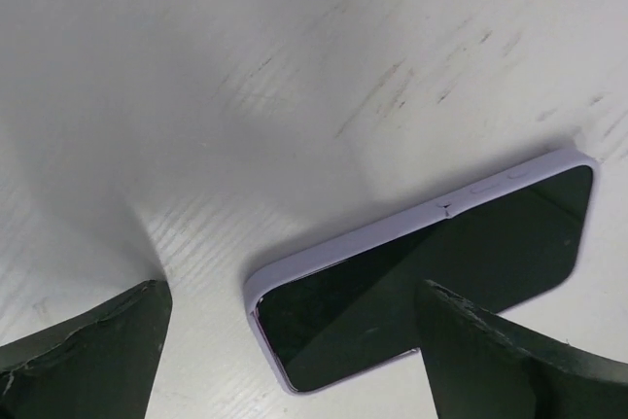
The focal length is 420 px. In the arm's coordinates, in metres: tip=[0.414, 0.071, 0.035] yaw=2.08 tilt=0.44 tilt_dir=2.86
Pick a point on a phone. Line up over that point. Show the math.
Phone: at (486, 239)
Where the gripper would land: (287, 284)
Error right in the picture: about 0.082 m
Error up in the picture: about 0.005 m
Picture right, in the arm's axes = (cos(yaw), sin(yaw)) = (cos(2.08), sin(2.08)) = (-0.487, 0.873)
Picture up, in the arm's axes = (-sin(yaw), cos(yaw)) = (-0.873, -0.487)
Move = error right * picture right + error up * picture up = 0.082 * (-0.487, 0.873) + 0.005 * (-0.873, -0.487) = (-0.044, 0.069) m
Target = tip + move = (0.414, 0.071) + (-0.044, 0.069) = (0.370, 0.140) m
Distance to move = sqrt((-0.044)^2 + 0.069^2) = 0.082 m
Lined up before the move (within 0.02 m)? 0.082 >= 0.02, so no
